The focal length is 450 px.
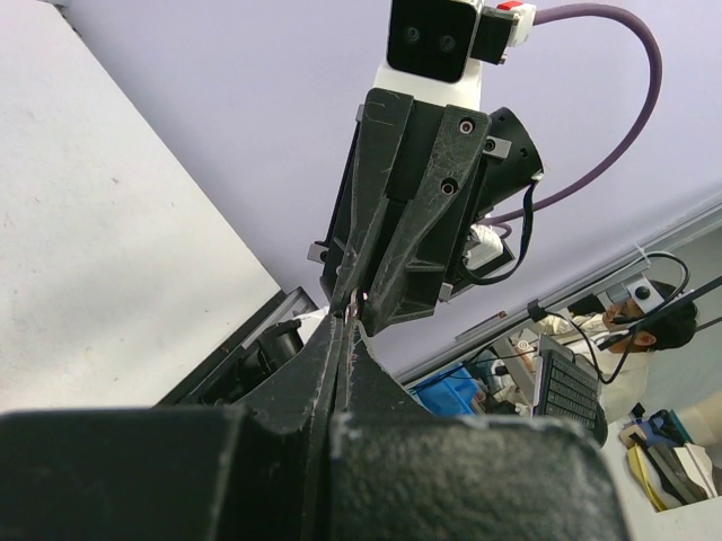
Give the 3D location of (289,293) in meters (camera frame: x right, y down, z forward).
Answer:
(-0.149, 0.039, 0.957)

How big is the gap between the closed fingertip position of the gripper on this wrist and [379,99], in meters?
0.123

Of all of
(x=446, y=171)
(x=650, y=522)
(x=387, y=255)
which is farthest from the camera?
(x=650, y=522)

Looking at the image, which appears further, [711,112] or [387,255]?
[711,112]

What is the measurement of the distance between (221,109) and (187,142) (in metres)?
0.107

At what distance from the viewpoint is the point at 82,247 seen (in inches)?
23.97

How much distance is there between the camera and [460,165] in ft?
0.668

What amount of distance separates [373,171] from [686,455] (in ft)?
9.674

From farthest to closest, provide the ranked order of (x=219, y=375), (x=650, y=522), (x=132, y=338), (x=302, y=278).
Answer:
1. (x=650, y=522)
2. (x=302, y=278)
3. (x=219, y=375)
4. (x=132, y=338)

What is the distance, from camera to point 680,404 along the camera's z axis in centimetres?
268.6

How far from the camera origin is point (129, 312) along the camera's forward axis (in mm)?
614

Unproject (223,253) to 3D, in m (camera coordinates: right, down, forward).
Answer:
(-0.258, -0.043, 0.850)

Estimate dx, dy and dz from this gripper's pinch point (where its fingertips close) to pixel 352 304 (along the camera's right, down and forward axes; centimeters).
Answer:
(0.3, -0.7, 1.1)

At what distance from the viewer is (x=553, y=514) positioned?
1.16 inches

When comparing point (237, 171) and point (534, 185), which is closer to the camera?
point (534, 185)

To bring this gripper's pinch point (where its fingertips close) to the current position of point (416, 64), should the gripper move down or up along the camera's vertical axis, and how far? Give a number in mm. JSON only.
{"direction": "up", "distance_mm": 127}

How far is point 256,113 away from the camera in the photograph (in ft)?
2.834

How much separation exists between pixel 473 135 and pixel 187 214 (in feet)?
2.369

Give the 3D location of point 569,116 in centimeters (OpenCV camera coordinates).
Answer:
(34.6, -26.2, 72.3)

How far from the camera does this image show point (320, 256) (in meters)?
0.249

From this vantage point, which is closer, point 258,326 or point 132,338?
point 132,338

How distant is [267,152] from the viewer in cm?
88.6

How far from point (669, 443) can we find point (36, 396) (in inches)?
118.23

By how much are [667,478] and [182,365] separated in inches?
104.11

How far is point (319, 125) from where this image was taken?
33.09 inches

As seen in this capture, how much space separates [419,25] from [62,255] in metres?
0.563

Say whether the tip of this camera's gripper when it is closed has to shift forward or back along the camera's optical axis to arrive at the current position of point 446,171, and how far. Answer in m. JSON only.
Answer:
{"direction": "forward", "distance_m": 0.053}
